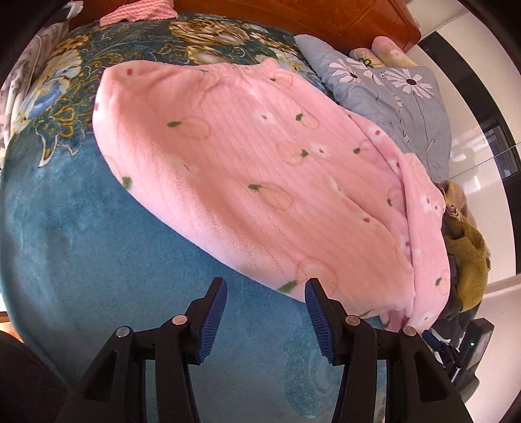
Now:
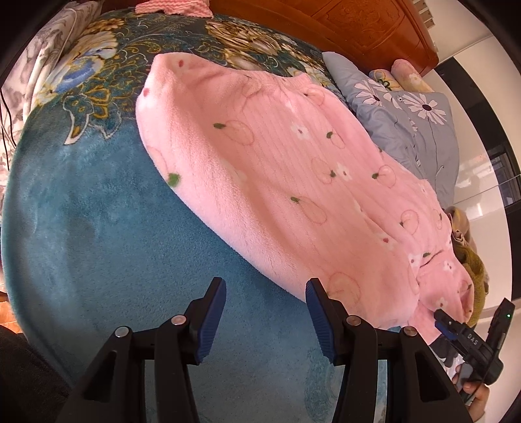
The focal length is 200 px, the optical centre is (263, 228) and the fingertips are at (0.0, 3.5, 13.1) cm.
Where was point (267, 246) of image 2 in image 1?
[218, 235]
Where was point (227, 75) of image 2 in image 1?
[180, 73]
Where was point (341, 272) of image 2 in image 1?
[312, 257]
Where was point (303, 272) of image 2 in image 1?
[264, 260]
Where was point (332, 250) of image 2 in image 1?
[301, 234]
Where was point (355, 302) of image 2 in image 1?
[333, 290]
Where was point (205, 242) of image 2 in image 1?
[163, 240]
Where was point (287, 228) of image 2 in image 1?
[245, 216]
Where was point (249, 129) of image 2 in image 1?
[206, 122]
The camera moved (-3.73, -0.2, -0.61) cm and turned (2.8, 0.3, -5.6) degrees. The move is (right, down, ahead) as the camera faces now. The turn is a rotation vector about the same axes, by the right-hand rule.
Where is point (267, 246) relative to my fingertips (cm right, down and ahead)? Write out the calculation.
Same point in image 1: (218, 235)
Lens distortion: small
With the camera's turn undone = (218, 235) rotated by (-2.8, -0.3, 5.6) degrees = (216, 240)
Disparity in x = 216 - 267 = -51 px
Pixels from centre = 216 - 263 = -47 px
Depth = (focal length * move right - pixels from centre * move ahead) / disparity = (200 * (-3.73) - (-47) * (-0.61)) / (-51) = (-746 - 28.67) / (-51) = -774.67 / (-51) = 15.2 cm
Right of the camera = (x - centre x) * depth / focal length = (267 - 263) * 15.2 / 200 = 0.3 cm
Down from the camera = (y - centre y) * depth / focal length = (246 - 228) * 15.2 / 200 = 1.4 cm
Offset = (right, down, depth) - fingertips = (0.3, 1.4, 15.2) - (0.0, 3.5, 13.1) = (0.3, -2.1, 2.1) cm
Would the fingertips close on that exact spot? no
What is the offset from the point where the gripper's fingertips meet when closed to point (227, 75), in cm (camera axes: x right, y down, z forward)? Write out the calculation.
Same point in image 1: (180, 73)
Lens distortion: too large to triangulate
Estimated depth ≈ 17.7 cm
Right of the camera ≈ -4.2 cm
Down from the camera ≈ -17.7 cm
Offset = (right, down, depth) - fingertips = (-4.2, -17.7, 17.7) - (0.0, 3.5, 13.1) = (-4.2, -21.2, 4.6) cm
Would the fingertips close on that exact spot? no
